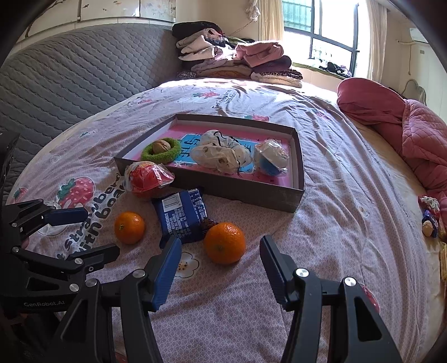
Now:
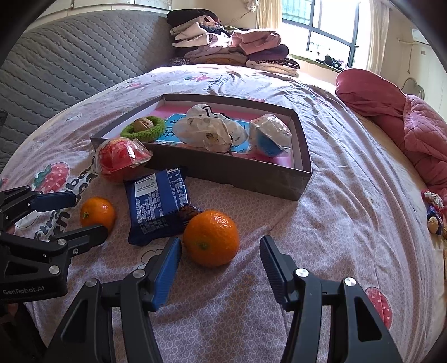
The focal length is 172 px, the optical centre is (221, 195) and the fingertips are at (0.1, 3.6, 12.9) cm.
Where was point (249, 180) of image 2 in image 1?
[253, 197]
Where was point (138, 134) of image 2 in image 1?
[158, 156]
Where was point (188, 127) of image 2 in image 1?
[204, 154]
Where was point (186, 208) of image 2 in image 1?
[205, 221]
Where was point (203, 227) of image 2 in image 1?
[219, 234]
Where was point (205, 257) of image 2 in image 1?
[220, 257]
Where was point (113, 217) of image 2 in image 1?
[144, 228]
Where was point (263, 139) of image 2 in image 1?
[265, 162]
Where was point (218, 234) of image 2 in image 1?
[230, 239]
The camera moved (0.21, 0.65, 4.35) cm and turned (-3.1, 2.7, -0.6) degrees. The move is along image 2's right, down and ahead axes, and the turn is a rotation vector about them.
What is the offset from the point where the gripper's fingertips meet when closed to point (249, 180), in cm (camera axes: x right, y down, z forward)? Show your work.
Match in image 1: (253, 197)
Lens distortion: small
Without the rotation = (253, 197) rotated by (3.1, -2.7, 0.6) degrees = (245, 188)
Shift in y = 188 - 180 = 8 px, too small to triangulate
Depth ~ 17.2 cm
Right of the camera = (x - centre x) * depth / focal length = (249 - 221) * 17.2 / 172 = 2.8 cm
Down from the camera = (y - centre y) * depth / focal length = (180 - 195) * 17.2 / 172 = -1.5 cm
From the fingertips = (right, down, depth) - fingertips = (2.8, -1.5, 17.2) - (0.1, 3.6, 12.9) = (2.7, -5.1, 4.3) cm
Between the fingers? no
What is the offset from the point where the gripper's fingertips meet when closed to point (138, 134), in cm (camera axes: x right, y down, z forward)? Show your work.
Match in image 1: (158, 156)
Lens distortion: too large to triangulate
Depth ~ 21.0 cm
Right of the camera ~ -11.7 cm
Down from the camera ~ -8.5 cm
From the fingertips = (right, down, depth) - fingertips = (-11.7, -8.5, 21.0) - (0.1, 3.6, 12.9) = (-11.8, -12.1, 8.1) cm
Between the fingers? no
